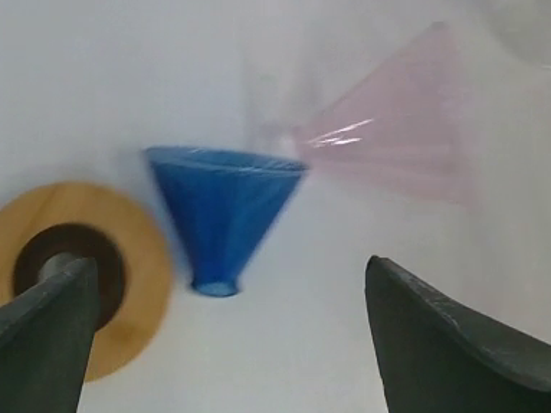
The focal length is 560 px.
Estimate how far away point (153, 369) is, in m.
0.334
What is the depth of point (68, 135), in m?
0.363
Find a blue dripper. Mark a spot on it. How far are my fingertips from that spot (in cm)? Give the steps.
Where the fingertips would meet: at (231, 271), depth ≈ 14.9 cm
Blue dripper: at (225, 196), depth ≈ 30.9 cm
Forward = object depth - fingertip depth = 30.9 - 14.9 = 16.0 cm
Right of the fingertips ≈ -0.5 cm
Down from the fingertips ≈ -2.2 cm
Distance = sqrt(forward^2 + right^2 + down^2) = sqrt(16.0^2 + (-0.5)^2 + (-2.2)^2) = 16.2 cm
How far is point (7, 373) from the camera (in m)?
0.092
